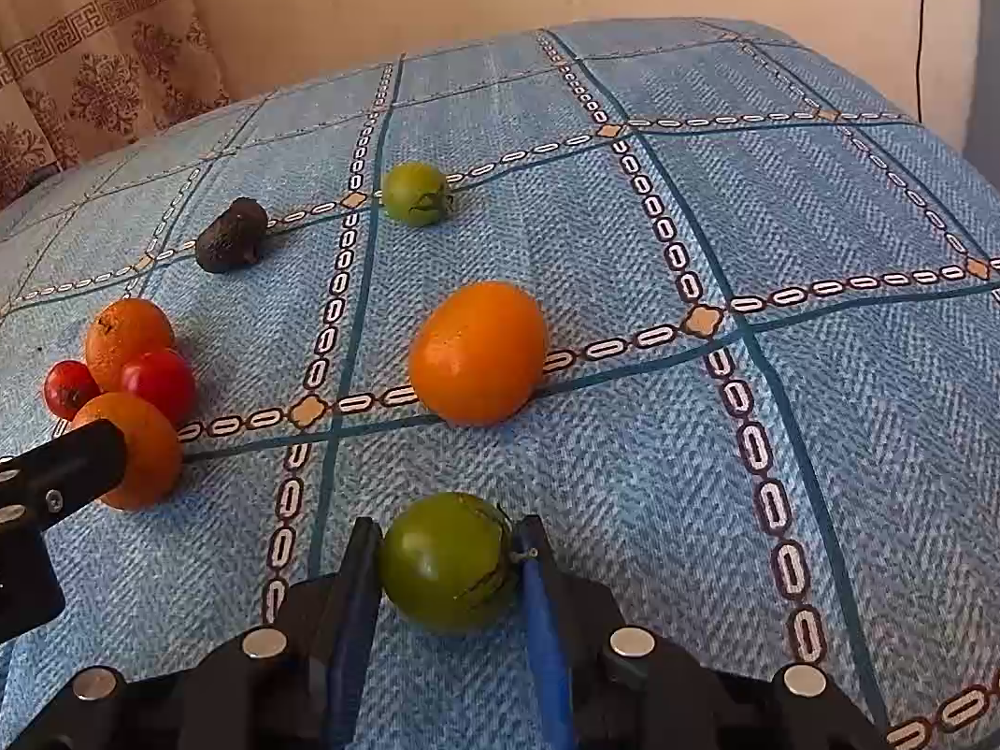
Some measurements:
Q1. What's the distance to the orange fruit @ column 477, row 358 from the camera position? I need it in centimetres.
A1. 14.4 cm

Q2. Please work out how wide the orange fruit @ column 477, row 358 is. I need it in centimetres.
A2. 3.4 cm

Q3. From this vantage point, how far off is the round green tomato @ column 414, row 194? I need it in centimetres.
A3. 22.2 cm

